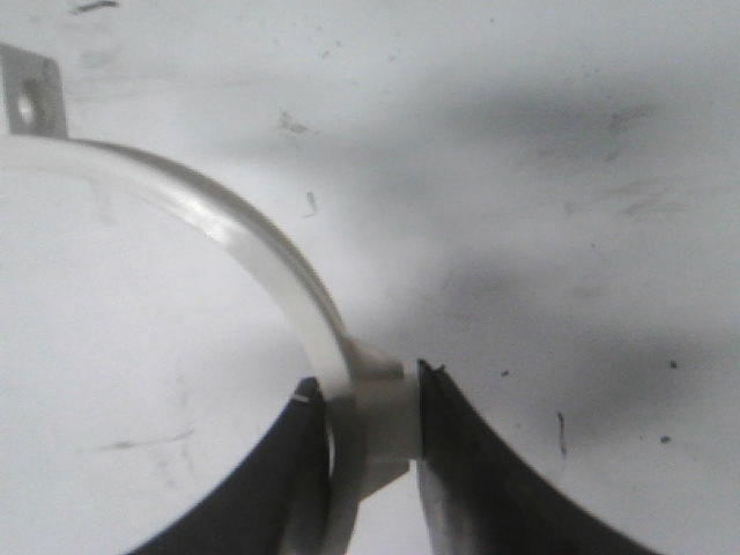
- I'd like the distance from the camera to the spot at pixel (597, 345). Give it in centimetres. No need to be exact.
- Approximately 19 cm.
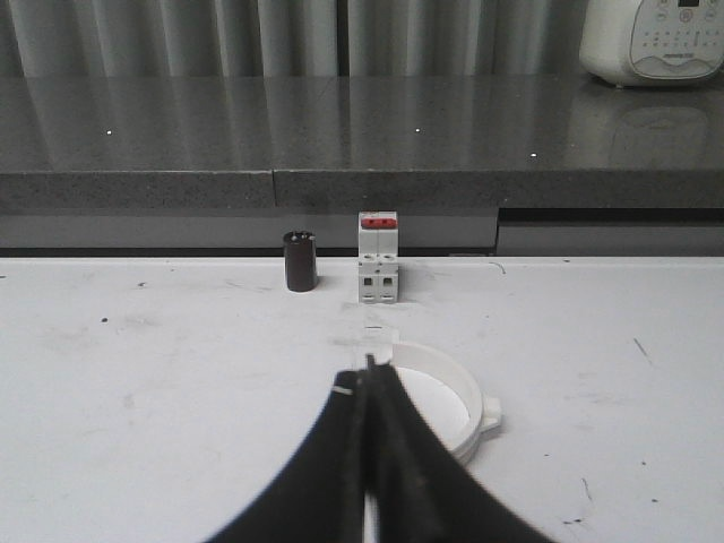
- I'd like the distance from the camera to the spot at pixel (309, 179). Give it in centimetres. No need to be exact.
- Approximately 55 cm.
